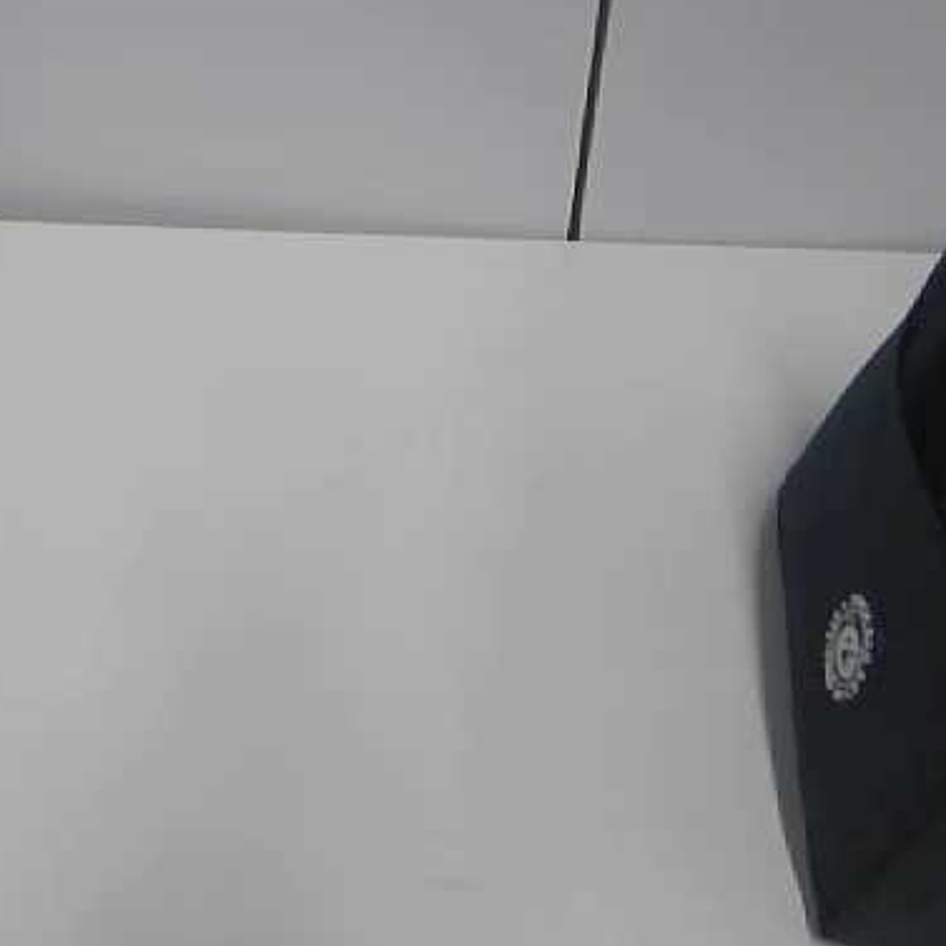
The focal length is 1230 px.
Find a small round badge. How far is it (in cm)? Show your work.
Location: (846, 648)
Endpoints: (849, 595), (849, 701)
Apparent span = 701 - 595 = 106 px
True span ~ 3.7 cm
Distance from the camera = focal length * true span / apparent span = 1230 * 3.7 / 106 = 42.9 cm
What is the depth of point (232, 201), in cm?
70.0
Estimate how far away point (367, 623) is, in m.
0.47
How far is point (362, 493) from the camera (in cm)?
52.4
